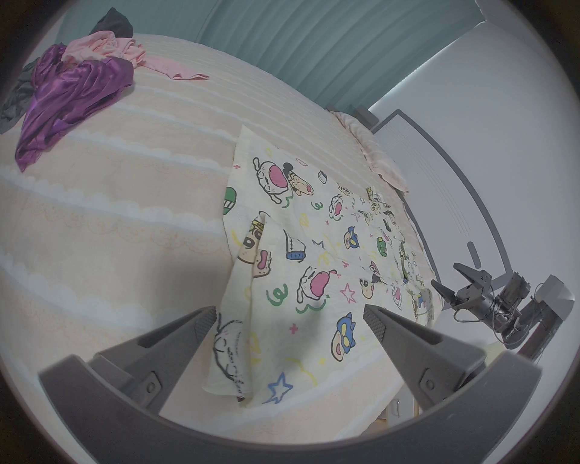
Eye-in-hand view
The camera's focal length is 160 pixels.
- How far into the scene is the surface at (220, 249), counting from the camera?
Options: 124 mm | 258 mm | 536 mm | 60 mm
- 124 mm
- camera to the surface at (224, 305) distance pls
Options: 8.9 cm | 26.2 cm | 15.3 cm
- 8.9 cm
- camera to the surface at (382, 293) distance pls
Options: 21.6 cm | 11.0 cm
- 21.6 cm
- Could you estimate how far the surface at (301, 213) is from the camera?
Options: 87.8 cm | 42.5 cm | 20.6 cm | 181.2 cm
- 20.6 cm
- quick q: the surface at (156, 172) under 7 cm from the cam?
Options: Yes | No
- No
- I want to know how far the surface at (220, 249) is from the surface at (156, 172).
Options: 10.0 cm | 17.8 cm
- 10.0 cm
